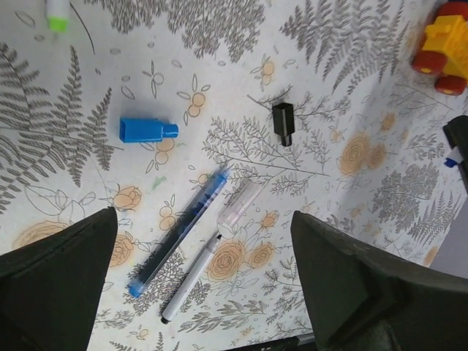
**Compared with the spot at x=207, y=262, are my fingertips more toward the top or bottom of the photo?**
top

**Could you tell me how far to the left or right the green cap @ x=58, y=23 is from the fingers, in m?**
left by 0.070 m

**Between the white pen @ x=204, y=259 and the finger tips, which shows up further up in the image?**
the finger tips

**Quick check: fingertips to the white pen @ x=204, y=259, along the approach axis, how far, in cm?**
around 3.4 cm

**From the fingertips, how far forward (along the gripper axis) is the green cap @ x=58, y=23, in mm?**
around 72 mm

